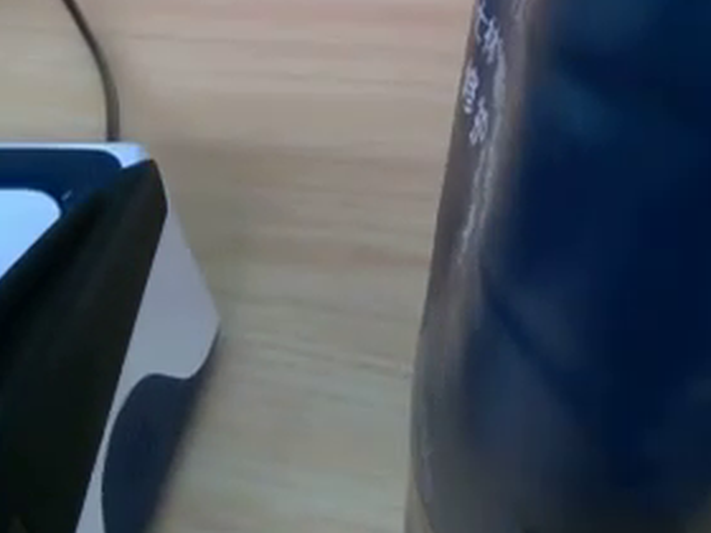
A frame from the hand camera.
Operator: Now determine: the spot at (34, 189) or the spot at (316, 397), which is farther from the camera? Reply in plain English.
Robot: That's the spot at (316, 397).
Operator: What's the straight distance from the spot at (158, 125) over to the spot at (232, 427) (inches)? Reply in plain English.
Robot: They're about 6.4 in apart.
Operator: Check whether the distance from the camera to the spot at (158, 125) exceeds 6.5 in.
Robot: Yes.
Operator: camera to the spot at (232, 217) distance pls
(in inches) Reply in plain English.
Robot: Roughly 12.0 in from the viewpoint.
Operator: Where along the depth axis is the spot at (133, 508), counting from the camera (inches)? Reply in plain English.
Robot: Roughly 7.5 in from the viewpoint.
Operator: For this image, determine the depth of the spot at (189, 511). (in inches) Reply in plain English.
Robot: The depth is 8.4 in.
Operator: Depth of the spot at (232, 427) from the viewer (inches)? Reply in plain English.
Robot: 9.2 in.
